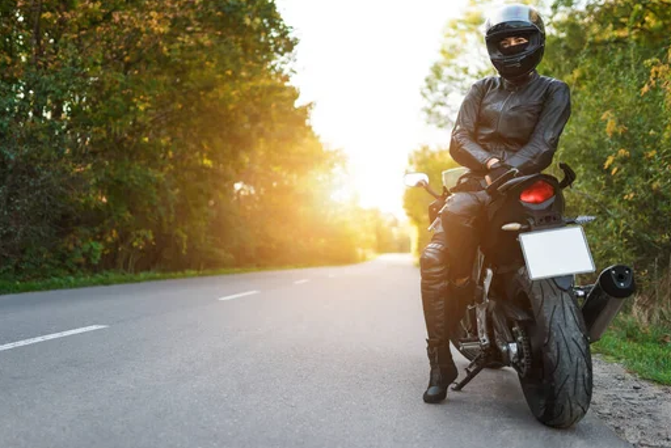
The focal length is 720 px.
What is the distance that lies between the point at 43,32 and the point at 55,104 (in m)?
1.42

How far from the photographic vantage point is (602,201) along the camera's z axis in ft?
29.1

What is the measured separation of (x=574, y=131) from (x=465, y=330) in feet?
20.8

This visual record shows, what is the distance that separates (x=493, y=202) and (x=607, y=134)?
214 inches

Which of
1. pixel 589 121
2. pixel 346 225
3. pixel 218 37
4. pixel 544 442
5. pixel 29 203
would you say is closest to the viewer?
pixel 544 442

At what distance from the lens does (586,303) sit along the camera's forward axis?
12.1 ft

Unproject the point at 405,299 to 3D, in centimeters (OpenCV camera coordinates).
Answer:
(117, 126, 1197)

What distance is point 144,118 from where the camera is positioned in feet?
51.4

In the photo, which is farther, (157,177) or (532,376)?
(157,177)

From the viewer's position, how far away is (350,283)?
16358mm

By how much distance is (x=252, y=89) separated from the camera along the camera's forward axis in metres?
18.6

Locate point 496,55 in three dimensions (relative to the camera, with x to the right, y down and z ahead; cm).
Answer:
(93, -97, 415)

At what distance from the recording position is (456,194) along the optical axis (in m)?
4.08

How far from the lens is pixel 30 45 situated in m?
13.1

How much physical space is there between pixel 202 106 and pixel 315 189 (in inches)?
729

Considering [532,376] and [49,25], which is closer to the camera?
[532,376]

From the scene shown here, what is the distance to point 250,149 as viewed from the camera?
68.0ft

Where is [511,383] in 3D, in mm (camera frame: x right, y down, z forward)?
(1183, 1069, 4808)

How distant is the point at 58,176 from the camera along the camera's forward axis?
13.0m

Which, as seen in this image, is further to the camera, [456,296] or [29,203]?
[29,203]

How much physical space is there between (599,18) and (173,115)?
34.7ft

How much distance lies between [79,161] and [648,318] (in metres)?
10.9

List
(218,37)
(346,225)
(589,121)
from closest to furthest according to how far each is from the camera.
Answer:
1. (589,121)
2. (218,37)
3. (346,225)
